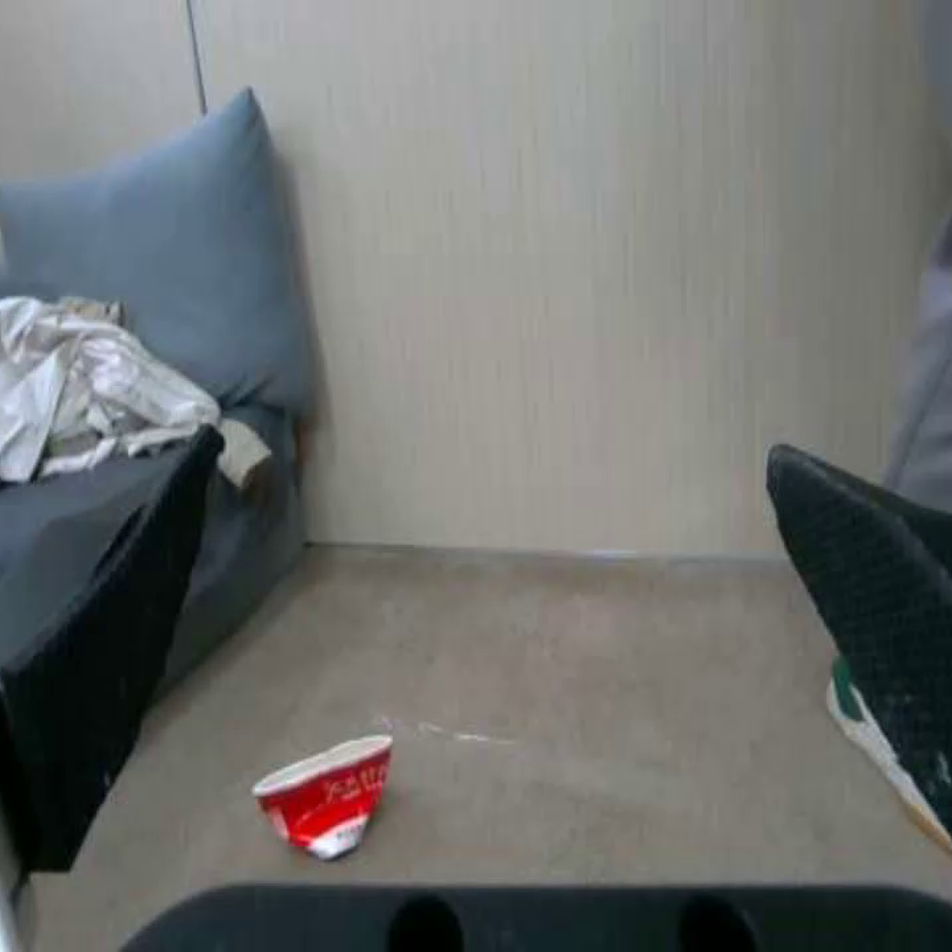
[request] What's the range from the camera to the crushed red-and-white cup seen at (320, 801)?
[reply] 73.3 cm
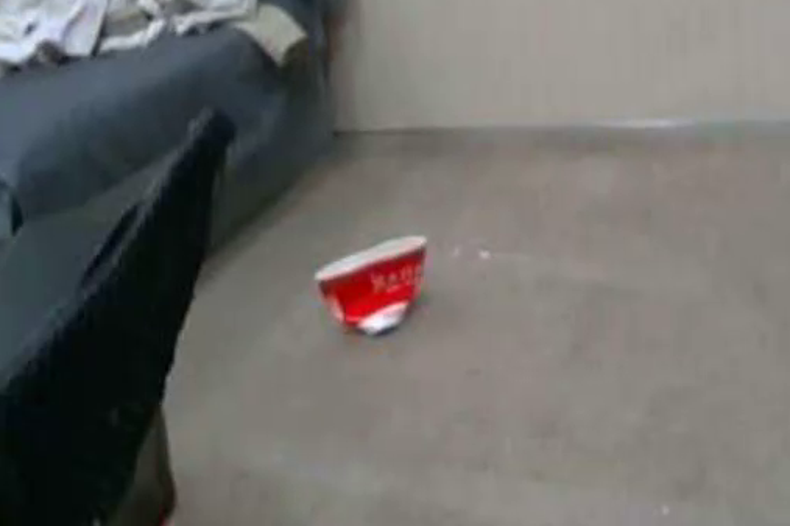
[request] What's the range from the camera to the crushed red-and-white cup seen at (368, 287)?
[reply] 106.8 cm
